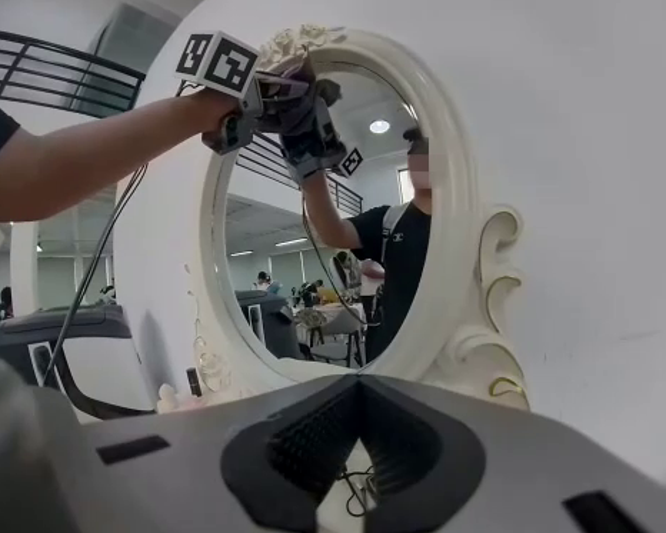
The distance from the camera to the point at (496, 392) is 17.0 centimeters.
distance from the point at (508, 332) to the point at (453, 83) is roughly 27.9 centimeters
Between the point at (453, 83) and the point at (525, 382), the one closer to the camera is the point at (525, 382).
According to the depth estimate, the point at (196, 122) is 25.1 centimeters from the camera.
